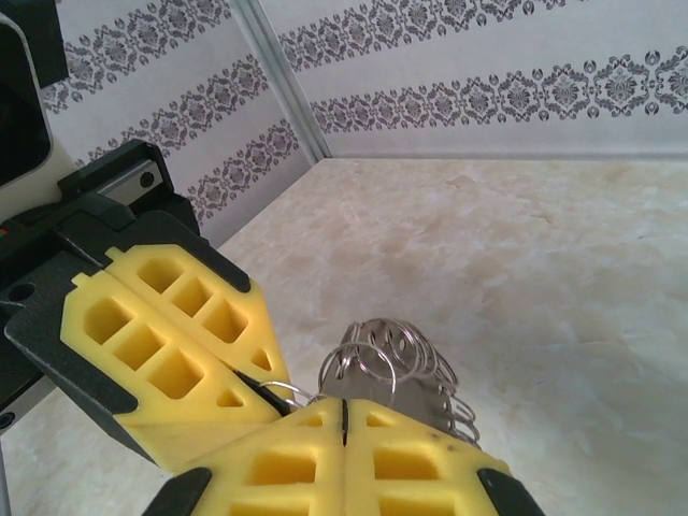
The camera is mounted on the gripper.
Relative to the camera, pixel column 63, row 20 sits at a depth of 0.60 meters.
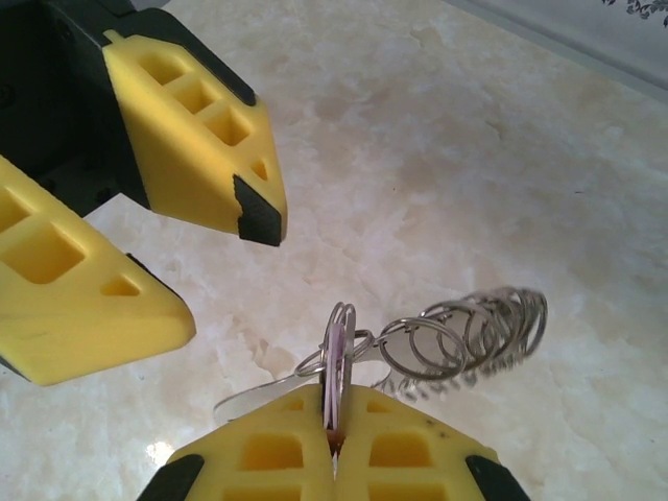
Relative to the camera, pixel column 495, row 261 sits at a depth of 0.36 meters.
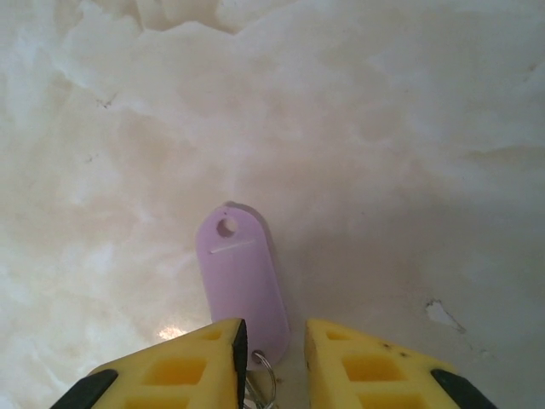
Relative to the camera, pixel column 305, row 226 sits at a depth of 0.10 meters.
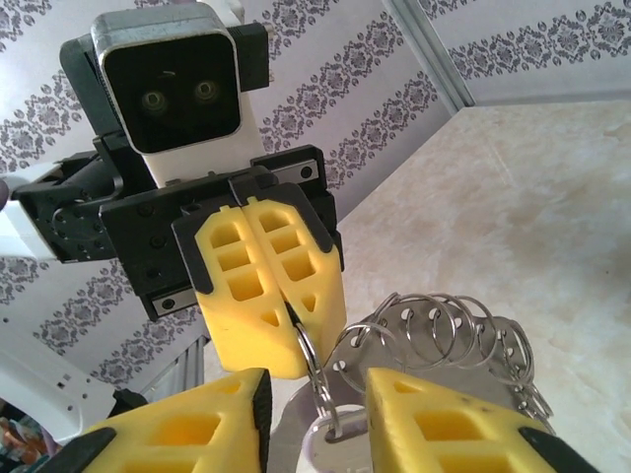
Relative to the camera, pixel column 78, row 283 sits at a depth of 0.72 meters.
